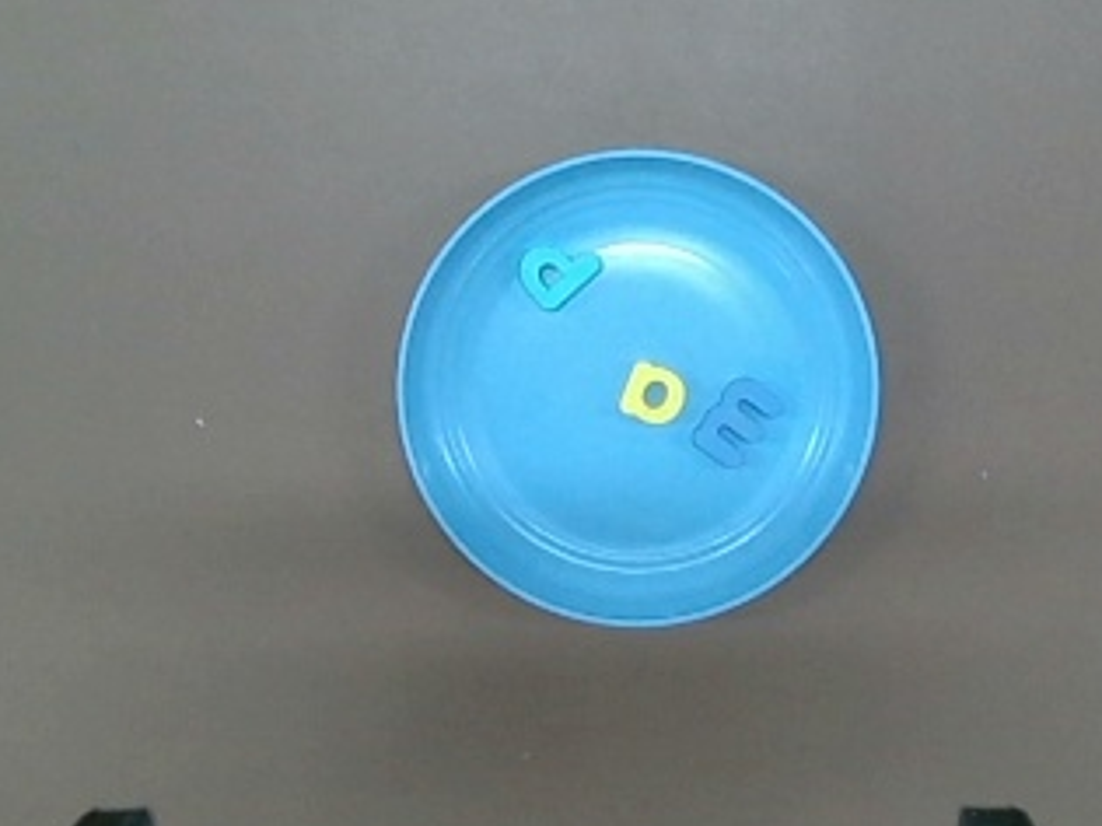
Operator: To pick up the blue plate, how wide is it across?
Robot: about 19.8cm
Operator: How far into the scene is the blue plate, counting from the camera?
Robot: about 57.7cm
